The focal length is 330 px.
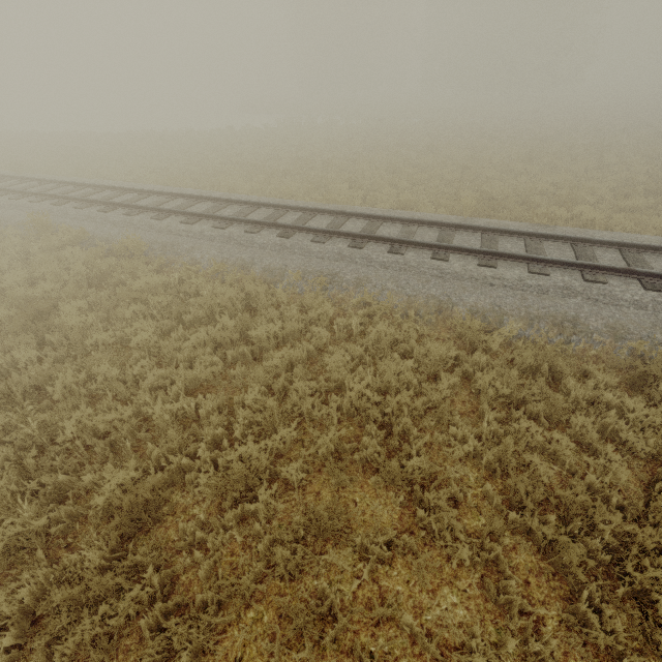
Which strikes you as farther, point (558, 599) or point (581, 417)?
point (581, 417)

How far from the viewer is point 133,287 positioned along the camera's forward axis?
7809 millimetres

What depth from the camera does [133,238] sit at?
9.28 meters

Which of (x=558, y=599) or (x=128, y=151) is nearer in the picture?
(x=558, y=599)

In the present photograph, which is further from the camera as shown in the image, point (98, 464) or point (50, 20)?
point (50, 20)

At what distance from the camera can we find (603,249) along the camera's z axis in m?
8.29

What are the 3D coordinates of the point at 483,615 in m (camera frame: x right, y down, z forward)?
(1.57, 2.93, 3.40)

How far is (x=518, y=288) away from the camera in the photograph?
23.7 ft

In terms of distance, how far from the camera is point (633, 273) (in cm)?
710

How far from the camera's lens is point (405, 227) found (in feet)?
31.6

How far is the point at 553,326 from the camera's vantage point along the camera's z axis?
6359 millimetres

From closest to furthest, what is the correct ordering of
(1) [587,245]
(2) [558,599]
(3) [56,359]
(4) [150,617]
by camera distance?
(4) [150,617] < (2) [558,599] < (3) [56,359] < (1) [587,245]

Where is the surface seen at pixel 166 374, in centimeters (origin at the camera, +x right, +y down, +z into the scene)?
(-295, 79, 591)

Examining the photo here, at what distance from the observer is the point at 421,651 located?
3205 mm

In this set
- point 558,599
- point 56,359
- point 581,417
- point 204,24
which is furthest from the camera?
point 204,24

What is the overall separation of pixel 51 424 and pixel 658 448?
8617 millimetres
